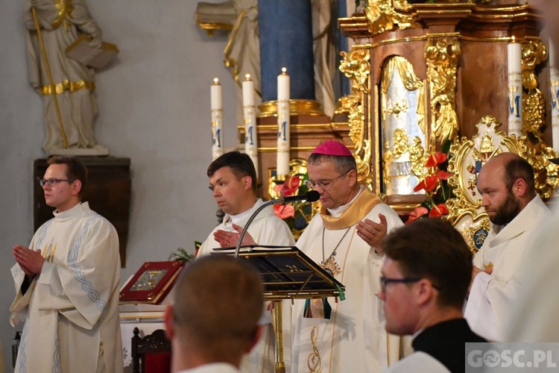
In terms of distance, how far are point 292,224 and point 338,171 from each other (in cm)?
306

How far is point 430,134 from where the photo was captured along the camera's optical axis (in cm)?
1102

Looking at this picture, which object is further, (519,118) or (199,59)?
(199,59)

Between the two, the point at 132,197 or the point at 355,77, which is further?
the point at 132,197

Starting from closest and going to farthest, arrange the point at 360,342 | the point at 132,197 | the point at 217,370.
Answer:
the point at 217,370
the point at 360,342
the point at 132,197

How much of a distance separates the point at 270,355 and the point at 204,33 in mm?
9896

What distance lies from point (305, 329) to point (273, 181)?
3.19 meters

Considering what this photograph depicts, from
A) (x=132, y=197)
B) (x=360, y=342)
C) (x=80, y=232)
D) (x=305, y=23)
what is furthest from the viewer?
(x=132, y=197)

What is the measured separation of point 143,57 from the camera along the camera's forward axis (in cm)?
1884

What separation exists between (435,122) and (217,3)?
7895 millimetres

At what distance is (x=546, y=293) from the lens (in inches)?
149

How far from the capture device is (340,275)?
9159mm

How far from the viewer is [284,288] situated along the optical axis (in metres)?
7.63

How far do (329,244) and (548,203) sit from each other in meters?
1.72

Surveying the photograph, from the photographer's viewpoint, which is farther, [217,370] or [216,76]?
[216,76]

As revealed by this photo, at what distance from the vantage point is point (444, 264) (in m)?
4.59

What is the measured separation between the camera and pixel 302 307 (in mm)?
9192

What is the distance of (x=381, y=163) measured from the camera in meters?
11.6

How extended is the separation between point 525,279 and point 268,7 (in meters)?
11.7

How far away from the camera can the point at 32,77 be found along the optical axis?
18.1 meters

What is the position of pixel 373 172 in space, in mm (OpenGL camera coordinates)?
(669, 99, -11706)

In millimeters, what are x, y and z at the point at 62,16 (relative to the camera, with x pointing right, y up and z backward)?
(-2377, 1855, -17916)

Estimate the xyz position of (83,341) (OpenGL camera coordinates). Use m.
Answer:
(-1.25, -0.98, -10.41)
